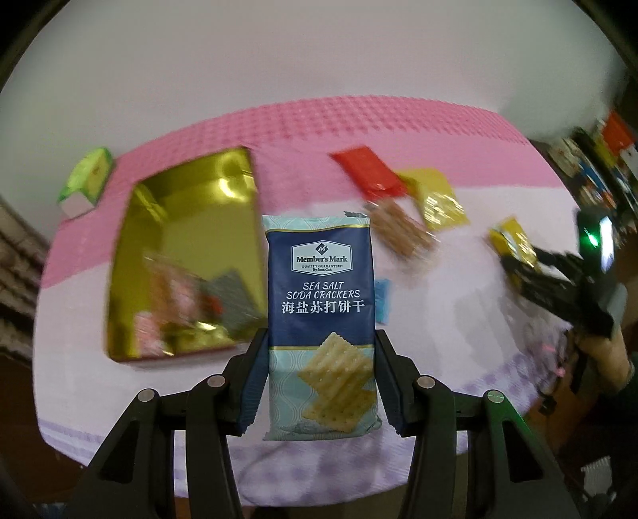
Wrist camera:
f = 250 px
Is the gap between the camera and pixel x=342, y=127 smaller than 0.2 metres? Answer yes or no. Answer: no
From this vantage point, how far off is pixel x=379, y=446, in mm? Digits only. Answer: 167
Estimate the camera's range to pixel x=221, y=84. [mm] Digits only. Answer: 337
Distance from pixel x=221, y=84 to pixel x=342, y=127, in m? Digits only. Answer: 0.251
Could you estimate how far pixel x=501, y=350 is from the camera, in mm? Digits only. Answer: 199
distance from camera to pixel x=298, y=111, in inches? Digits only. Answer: 15.2
